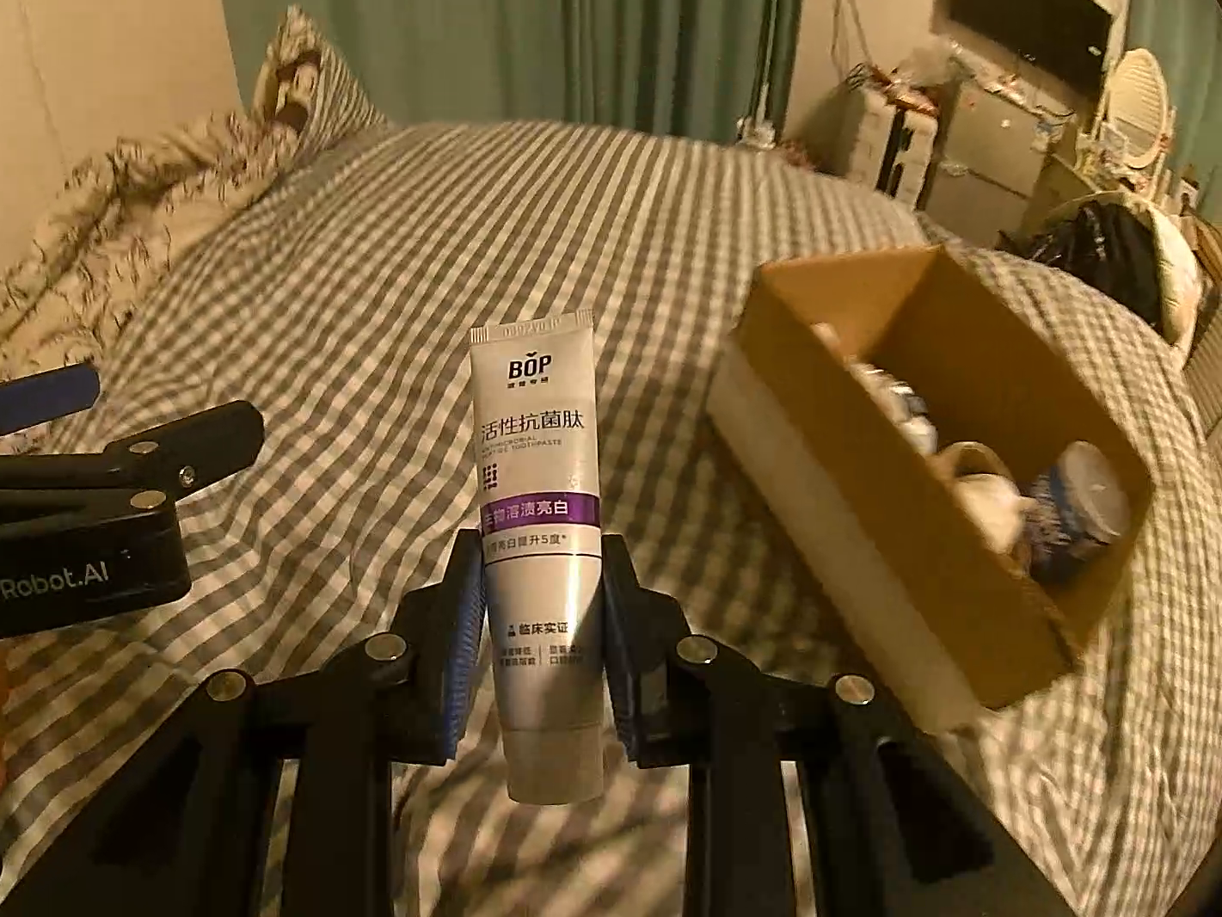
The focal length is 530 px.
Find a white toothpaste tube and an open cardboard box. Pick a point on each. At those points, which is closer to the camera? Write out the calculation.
White toothpaste tube: pixel (538, 488), depth ≈ 11.0 cm
Open cardboard box: pixel (799, 427), depth ≈ 20.5 cm
Depths: 11.0 < 20.5
Answer: white toothpaste tube
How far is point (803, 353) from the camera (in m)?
0.195
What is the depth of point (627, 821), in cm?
14.7
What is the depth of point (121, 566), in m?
0.070
